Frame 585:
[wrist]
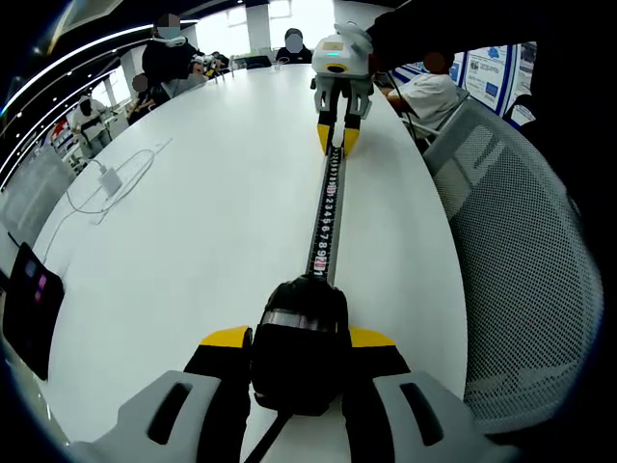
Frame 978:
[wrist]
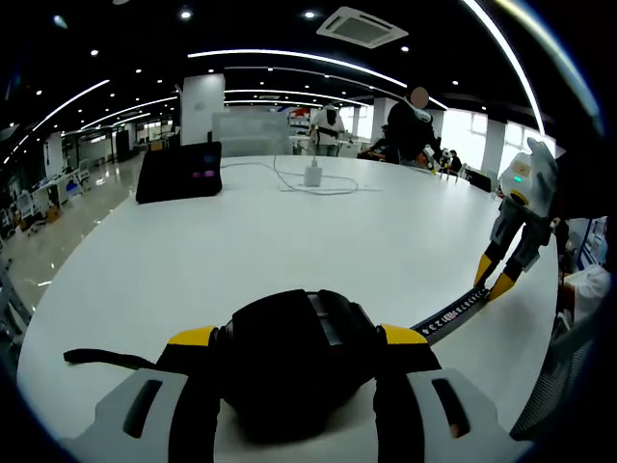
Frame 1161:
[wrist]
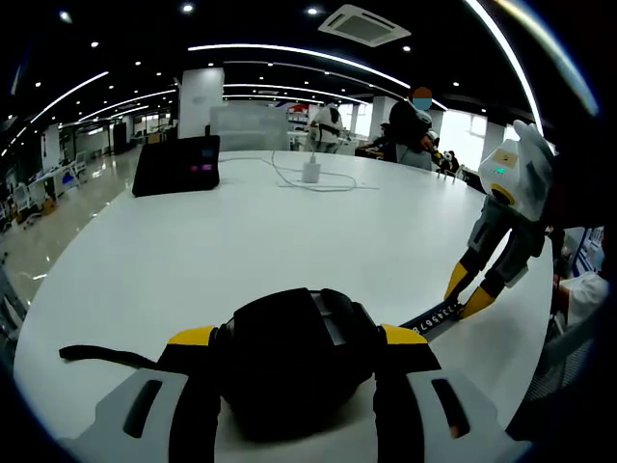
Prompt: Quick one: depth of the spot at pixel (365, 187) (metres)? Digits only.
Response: 0.57

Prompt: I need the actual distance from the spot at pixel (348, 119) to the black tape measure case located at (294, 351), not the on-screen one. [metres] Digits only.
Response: 6.46

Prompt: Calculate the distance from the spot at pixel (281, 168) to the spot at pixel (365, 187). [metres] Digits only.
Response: 0.28

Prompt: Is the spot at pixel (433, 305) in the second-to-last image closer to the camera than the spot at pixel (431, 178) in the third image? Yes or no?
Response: yes

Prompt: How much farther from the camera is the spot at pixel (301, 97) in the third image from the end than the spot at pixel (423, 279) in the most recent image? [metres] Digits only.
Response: 0.30

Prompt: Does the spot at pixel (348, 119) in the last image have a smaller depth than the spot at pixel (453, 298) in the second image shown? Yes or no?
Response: no

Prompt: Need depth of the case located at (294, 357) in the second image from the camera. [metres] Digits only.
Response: 0.07

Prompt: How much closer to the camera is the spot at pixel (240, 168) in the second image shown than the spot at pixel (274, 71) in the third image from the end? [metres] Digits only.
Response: 0.30

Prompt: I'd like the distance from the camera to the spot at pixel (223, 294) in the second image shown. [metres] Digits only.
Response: 0.19

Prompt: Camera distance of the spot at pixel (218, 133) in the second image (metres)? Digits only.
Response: 0.92

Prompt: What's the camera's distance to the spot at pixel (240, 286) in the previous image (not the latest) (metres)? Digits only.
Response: 0.21

